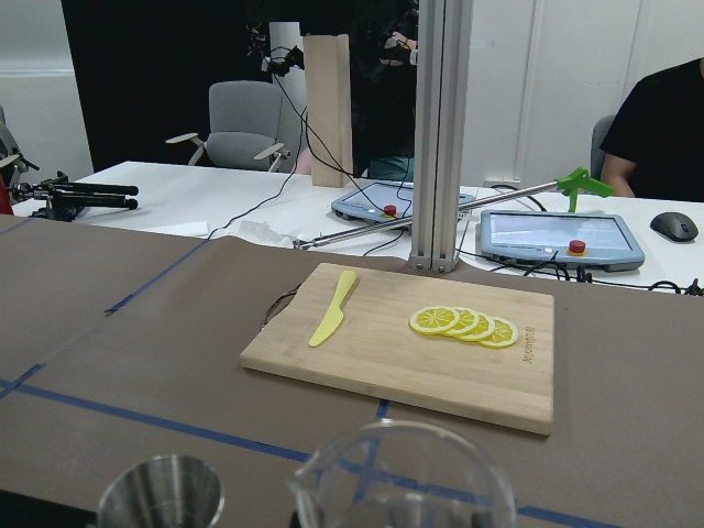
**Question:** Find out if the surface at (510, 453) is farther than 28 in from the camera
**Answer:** No

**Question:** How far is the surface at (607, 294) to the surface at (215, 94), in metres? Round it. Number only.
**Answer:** 2.33

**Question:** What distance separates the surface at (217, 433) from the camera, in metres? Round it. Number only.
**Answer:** 0.49

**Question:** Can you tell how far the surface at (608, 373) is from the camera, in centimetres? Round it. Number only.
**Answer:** 55

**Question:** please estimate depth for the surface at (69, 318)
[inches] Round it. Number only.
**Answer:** 27

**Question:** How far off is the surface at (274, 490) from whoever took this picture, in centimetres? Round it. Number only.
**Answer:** 43

